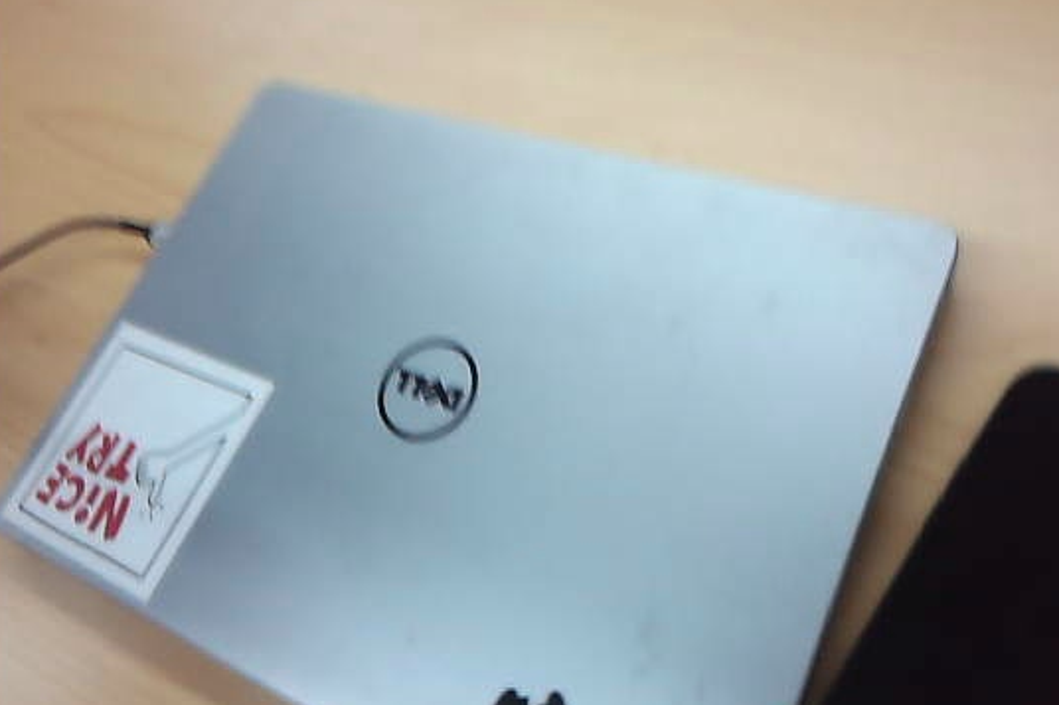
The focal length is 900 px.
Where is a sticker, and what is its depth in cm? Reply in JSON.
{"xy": [149, 433], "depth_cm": 35.8}
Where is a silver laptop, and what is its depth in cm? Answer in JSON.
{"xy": [457, 413], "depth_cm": 32.6}
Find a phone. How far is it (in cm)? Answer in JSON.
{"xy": [1010, 702], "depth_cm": 24.9}
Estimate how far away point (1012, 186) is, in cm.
32.7
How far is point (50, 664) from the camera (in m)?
0.35
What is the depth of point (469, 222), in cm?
35.9
